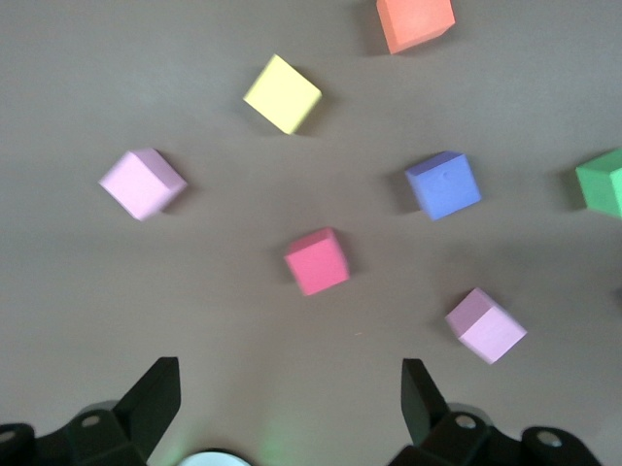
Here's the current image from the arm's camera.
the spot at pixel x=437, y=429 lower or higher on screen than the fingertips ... Lower.
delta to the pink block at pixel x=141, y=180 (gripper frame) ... Left: 8 in, then up: 4 in, then forward: 12 in.
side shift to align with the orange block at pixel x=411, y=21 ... Right: 4 in.
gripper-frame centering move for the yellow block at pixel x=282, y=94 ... Left: 1 in, then up: 8 in.
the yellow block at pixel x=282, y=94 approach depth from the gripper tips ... 11 in.
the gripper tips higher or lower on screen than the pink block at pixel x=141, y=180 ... Lower.
